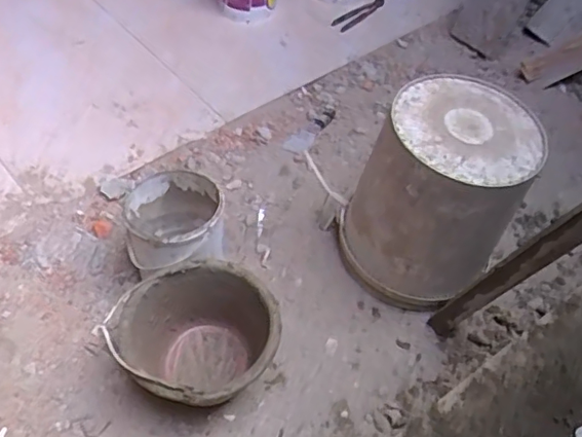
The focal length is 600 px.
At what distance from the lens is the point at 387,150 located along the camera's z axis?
3.132 feet

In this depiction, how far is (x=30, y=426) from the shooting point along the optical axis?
98.8cm

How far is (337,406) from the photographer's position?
39.67 inches

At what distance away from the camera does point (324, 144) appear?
55.06 inches

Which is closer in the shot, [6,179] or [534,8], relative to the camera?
[6,179]

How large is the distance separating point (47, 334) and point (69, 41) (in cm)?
83.9

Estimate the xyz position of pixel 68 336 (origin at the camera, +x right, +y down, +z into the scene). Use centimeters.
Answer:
(-40.2, 21.3, 108.0)

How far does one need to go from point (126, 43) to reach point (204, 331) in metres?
0.812

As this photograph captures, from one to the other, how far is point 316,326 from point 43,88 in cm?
88.6

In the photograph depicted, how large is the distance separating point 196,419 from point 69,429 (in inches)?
8.14

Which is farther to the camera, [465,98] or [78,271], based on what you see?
[78,271]

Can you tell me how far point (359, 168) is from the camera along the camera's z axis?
4.337 ft

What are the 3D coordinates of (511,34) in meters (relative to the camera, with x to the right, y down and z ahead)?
(0.570, -0.475, 1.528)

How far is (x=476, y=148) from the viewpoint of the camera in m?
0.926

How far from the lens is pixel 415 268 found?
3.393 ft

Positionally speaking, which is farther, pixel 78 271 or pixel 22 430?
pixel 78 271

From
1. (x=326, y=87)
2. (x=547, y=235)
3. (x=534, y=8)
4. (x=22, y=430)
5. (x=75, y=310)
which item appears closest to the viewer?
(x=547, y=235)

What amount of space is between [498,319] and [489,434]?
22.5 cm

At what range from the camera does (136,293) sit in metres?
0.972

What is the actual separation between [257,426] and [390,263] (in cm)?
36.0

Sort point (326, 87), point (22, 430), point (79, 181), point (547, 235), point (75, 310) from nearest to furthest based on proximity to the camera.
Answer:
point (547, 235) → point (22, 430) → point (75, 310) → point (79, 181) → point (326, 87)

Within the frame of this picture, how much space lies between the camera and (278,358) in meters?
1.064

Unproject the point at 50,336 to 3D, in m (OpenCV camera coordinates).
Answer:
(-0.431, 0.212, 1.075)
